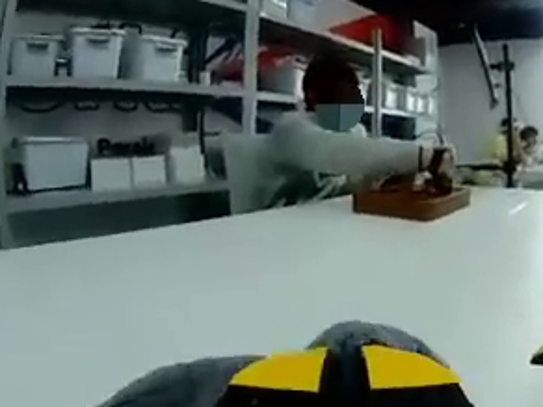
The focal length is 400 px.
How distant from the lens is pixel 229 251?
29.45 inches

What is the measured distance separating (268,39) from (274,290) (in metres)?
2.927

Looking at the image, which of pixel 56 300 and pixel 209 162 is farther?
pixel 209 162

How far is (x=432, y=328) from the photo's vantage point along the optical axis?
400 millimetres

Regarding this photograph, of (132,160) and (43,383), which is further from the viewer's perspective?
(132,160)

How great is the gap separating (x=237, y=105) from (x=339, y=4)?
6.633 feet

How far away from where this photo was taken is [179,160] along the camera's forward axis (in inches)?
95.17

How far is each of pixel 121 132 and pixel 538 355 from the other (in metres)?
2.637

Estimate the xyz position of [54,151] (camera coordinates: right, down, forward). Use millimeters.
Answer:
(-1161, -246, 1852)

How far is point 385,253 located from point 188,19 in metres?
2.445

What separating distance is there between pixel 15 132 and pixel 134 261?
191.5cm

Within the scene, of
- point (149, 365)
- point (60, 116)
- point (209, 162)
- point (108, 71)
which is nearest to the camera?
point (149, 365)

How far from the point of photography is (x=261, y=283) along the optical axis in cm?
57.5

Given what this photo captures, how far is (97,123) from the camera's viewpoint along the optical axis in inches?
93.21

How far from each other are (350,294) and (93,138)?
2299mm

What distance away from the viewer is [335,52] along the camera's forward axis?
348.0 centimetres

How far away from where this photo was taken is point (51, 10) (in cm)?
194.0

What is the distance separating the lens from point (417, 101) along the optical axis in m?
4.054

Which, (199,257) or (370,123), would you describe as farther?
(370,123)

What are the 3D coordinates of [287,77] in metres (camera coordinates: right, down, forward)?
(0.103, -0.944, 2.852)

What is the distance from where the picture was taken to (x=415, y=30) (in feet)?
15.003

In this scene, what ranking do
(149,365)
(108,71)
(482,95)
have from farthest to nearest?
(482,95) → (108,71) → (149,365)

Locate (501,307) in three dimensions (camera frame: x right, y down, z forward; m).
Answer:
(0.283, 0.138, 0.425)
